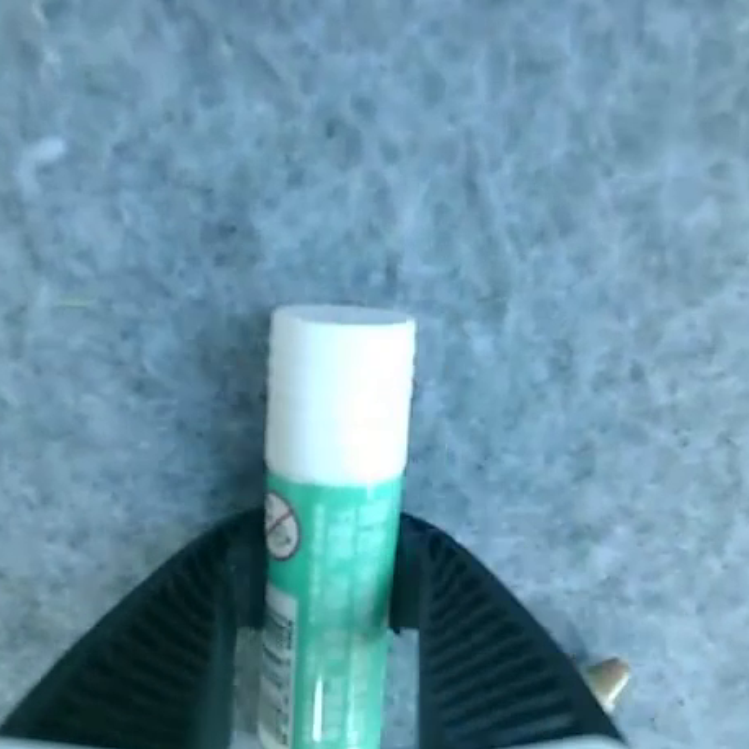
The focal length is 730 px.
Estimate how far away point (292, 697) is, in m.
0.107
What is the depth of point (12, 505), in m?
0.118
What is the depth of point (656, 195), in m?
0.105
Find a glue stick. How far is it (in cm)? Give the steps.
Pixel: (338, 425)
Endpoints: (267, 543), (394, 548)
Apparent size = √((394 − 267)² + (548 − 543)²) = 127 px
Physical size ≈ 1.8 cm
Depth = focal length × physical size ÷ apparent size = 730 × 1.8 ÷ 127 = 10.3 cm
